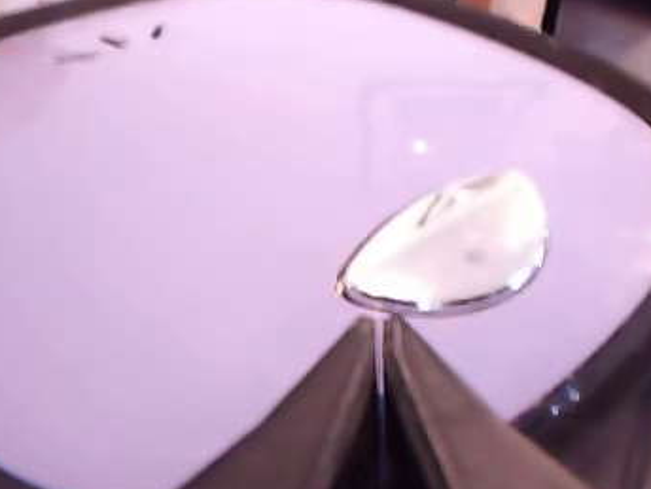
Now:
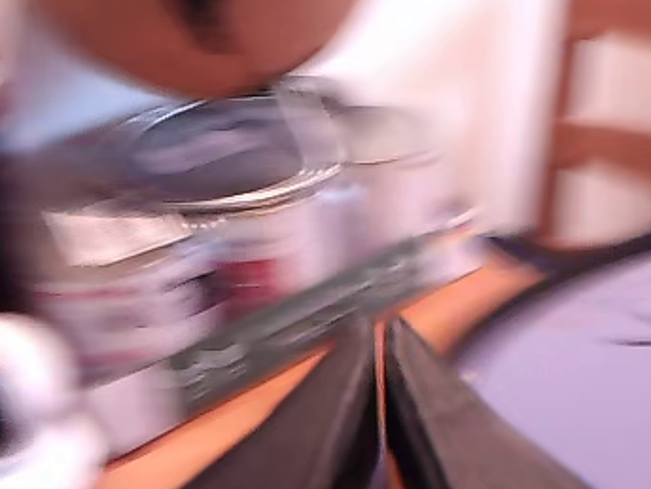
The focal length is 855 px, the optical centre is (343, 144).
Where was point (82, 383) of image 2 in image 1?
out of view
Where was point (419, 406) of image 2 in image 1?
on the gripper
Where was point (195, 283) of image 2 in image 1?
out of view
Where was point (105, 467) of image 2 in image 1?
out of view
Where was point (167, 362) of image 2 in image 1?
out of view
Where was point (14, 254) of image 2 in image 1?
out of view
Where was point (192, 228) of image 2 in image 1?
out of view
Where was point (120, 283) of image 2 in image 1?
out of view
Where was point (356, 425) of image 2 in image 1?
on the gripper
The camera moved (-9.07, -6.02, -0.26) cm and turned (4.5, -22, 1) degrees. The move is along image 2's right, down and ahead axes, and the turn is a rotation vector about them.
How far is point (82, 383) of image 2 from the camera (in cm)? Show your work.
Same point in image 1: out of view, so can't triangulate
Depth ≈ 48.3 cm
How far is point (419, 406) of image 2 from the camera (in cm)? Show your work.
Same point in image 1: it moves with the camera, so can't triangulate
Depth ≈ 10.0 cm
